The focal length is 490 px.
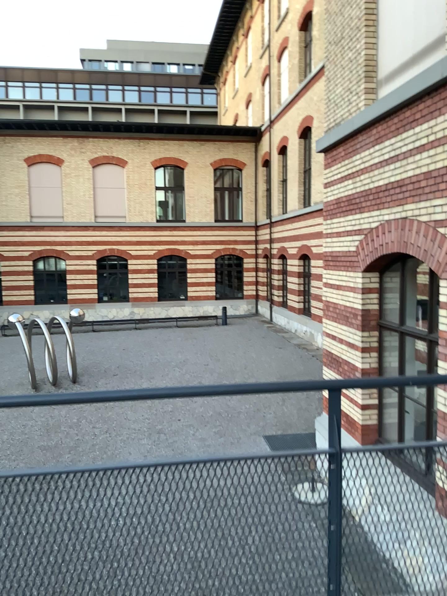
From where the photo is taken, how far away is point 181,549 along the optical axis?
1.45m

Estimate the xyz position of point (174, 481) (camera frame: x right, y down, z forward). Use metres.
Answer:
(-0.14, 0.56, 1.44)

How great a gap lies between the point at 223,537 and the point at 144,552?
23cm

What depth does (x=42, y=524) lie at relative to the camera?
1.39m

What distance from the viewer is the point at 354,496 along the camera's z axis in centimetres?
152

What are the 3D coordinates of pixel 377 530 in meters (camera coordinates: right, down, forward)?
(0.48, 0.75, 1.54)

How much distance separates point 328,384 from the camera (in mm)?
1465

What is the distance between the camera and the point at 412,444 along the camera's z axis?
153 cm

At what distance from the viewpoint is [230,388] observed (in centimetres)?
133

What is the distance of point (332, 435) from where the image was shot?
4.90ft

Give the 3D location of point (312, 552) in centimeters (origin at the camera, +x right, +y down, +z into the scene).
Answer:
(28, 80, 152)

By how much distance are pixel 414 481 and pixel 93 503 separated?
98 centimetres

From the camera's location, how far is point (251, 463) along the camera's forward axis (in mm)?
1469

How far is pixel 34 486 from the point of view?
1.38 meters
